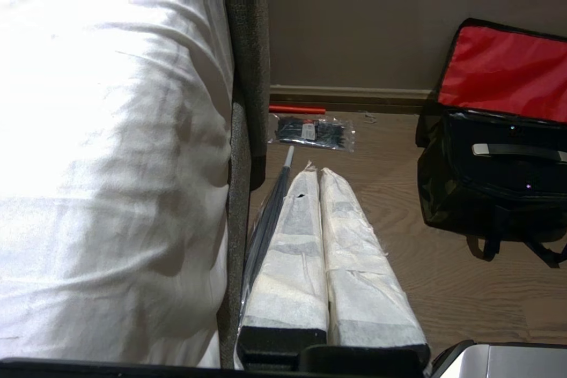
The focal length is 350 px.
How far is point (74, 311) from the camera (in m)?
0.16
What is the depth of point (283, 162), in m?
0.88
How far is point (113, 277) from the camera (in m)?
0.18
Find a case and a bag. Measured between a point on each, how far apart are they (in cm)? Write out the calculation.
Case: at (521, 172), depth ≈ 68.7 cm
Bag: at (456, 204), depth ≈ 71.0 cm
Difference in the image plane ≈ 13.6 cm
Depth difference = 71.0 - 68.7 = 2.3 cm
Total distance = √(difference in the image plane² + depth difference²) = √(13.6² + 2.3²) = 13.8 cm
